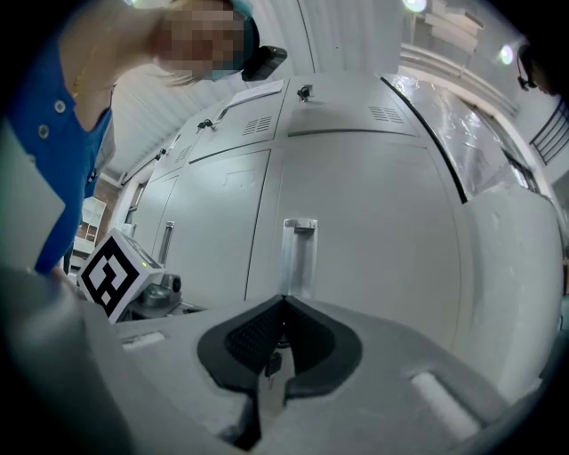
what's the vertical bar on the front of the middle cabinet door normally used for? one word opening
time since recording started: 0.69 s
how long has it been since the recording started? 0.69 s
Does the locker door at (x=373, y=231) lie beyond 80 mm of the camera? yes
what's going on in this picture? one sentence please a gripper with dark jaws is facing a row of pale grey cabinets, with a person in a blue top leaning in on the left.
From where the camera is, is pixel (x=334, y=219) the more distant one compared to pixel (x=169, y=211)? no
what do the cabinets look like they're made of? painted metal
